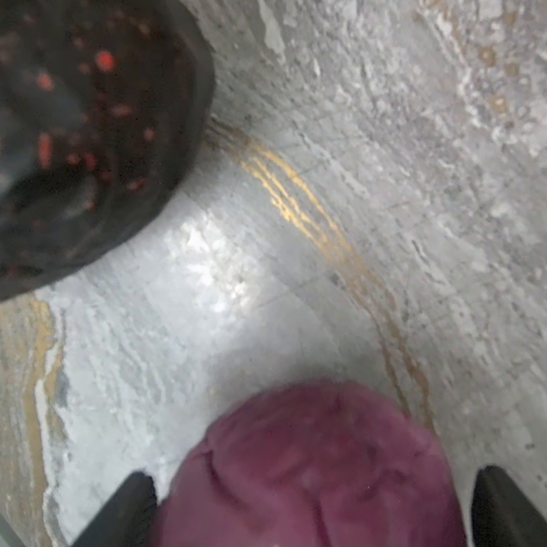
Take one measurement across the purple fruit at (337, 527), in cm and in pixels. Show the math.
Physical span ≈ 4.9 cm
Opposite edges: (156, 527), (463, 527)
Apparent span = 463 - 156 = 307 px
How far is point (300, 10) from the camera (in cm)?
10.3
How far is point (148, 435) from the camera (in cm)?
12.0
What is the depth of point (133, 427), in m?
0.121
